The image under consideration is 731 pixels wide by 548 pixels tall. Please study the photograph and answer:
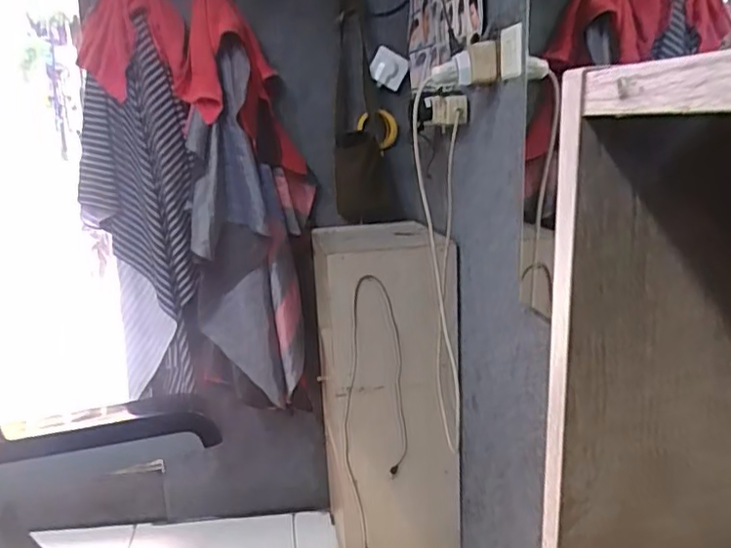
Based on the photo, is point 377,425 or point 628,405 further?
point 377,425

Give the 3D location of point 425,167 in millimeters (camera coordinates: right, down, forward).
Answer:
(148, -269, 1620)

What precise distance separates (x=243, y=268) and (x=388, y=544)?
795 millimetres

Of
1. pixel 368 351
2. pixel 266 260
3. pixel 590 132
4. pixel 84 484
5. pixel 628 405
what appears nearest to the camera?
pixel 590 132

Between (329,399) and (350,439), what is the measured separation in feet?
0.770

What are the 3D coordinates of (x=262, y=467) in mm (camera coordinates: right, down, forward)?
(-321, 601, 1905)

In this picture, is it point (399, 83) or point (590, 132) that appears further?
point (399, 83)

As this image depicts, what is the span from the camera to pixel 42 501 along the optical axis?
5.939 ft

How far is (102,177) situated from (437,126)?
0.809 metres

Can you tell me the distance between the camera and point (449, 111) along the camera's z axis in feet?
4.214

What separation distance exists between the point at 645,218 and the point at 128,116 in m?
1.403

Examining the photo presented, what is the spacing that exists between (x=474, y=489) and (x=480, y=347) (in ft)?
1.087

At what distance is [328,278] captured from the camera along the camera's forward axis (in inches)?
61.34

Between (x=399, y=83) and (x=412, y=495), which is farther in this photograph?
(x=399, y=83)

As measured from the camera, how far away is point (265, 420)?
180.3 cm

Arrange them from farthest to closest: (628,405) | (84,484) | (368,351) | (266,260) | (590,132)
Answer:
(84,484)
(266,260)
(368,351)
(628,405)
(590,132)

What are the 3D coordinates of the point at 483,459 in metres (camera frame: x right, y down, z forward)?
(0.258, 0.410, 1.391)

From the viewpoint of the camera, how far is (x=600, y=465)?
0.737 feet

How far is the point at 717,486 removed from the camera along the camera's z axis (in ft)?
0.763

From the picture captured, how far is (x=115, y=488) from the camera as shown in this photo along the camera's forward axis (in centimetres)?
180.4

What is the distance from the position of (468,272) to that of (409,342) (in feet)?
0.720

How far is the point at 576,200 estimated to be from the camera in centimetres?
20.0

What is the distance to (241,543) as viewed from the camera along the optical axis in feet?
5.963
